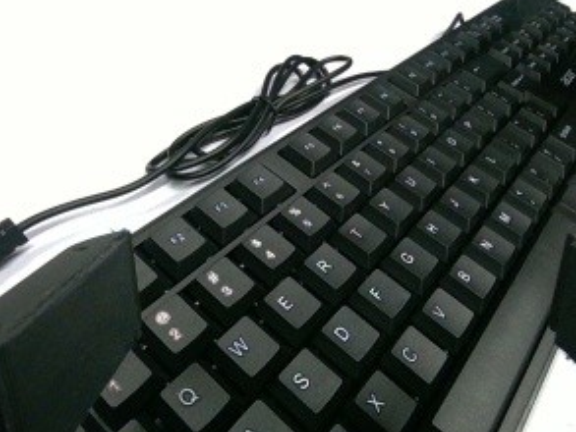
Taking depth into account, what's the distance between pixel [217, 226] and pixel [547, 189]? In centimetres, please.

14.3 centimetres

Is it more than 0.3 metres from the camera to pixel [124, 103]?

nope

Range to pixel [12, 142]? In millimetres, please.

188 millimetres

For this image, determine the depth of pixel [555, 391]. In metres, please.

0.141 metres

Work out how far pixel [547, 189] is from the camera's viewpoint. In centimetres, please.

18.1 centimetres

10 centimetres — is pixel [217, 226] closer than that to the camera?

nope

